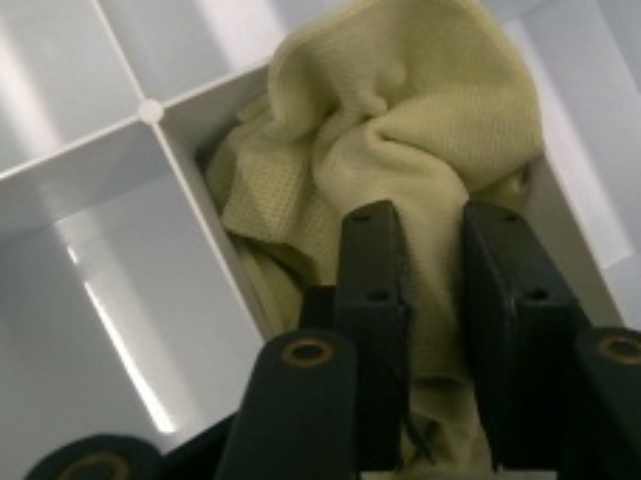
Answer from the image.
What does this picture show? A black robotic gripper is positioned around a crumpled yellow-green cloth in one compartment of a light-coloured divided container.
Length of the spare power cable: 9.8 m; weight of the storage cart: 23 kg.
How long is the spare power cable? 9.8 m
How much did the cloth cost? I can't tell the cloth's price from the photo.
ok so the point at (x=105, y=337) and the point at (x=278, y=88), which one is further away from the camera in this shot
Answer in a sentence. Of the pair the point at (x=105, y=337) and the point at (x=278, y=88), the one farther out is the point at (x=105, y=337).
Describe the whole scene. A light grey or white container is split into compartments by thin walls, and one of them holds a bunched-up yellow-green cloth. The black jaws of a gripper reach in from the bottom of the view, with part of the cloth between them. The compartment to the left looks empty, and its smooth surface shows bright reflections.
Who is nearer to the camera, the crumpled yellow-green cloth @ (x=405, y=111) or the point at (x=179, y=232)? Answer in a sentence. Of the crumpled yellow-green cloth @ (x=405, y=111) and the point at (x=179, y=232), nearest the camera position is the crumpled yellow-green cloth @ (x=405, y=111).
In this picture, how far from the camera is the point at (x=540, y=72)? (in inches) Answer in a sentence. From the viewpoint of this photo, the point at (x=540, y=72) is 6.2 inches away.
